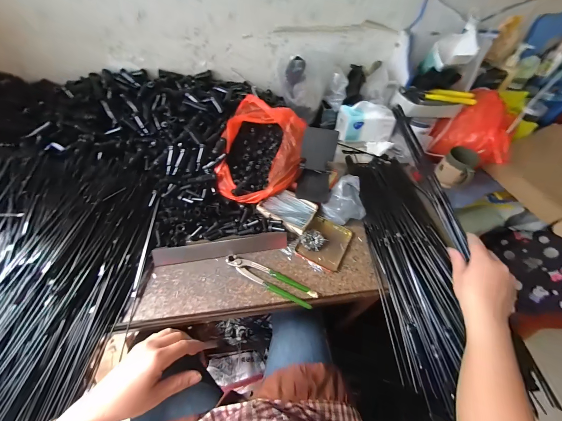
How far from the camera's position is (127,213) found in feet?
1.667

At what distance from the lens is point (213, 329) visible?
3.551 feet

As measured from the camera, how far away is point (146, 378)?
11.08 inches

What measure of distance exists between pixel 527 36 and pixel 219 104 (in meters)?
0.994

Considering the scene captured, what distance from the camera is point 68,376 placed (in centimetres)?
38.0

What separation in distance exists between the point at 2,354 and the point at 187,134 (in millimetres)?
507

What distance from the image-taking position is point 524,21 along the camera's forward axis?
734mm

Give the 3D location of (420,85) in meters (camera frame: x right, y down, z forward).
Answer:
(0.420, -0.376, 0.720)

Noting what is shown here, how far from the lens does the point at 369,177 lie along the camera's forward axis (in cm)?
61.9

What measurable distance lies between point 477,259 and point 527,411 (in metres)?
0.178

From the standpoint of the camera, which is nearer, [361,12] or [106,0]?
[106,0]

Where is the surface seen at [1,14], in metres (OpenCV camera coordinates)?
(-0.657, -0.462, 0.561)

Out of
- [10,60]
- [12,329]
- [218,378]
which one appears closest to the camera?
[12,329]

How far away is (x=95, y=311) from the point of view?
42.8 centimetres

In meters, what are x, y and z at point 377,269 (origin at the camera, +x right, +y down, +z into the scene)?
(0.212, 0.131, 0.527)

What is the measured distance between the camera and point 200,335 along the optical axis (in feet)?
3.428

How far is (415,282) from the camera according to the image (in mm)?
476

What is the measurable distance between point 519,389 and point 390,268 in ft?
0.814

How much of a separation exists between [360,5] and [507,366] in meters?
0.827

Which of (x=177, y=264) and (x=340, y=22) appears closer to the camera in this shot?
(x=177, y=264)

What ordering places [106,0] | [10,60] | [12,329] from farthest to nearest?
[10,60], [106,0], [12,329]

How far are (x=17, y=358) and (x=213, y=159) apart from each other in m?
0.477

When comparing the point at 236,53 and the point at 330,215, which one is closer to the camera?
the point at 330,215
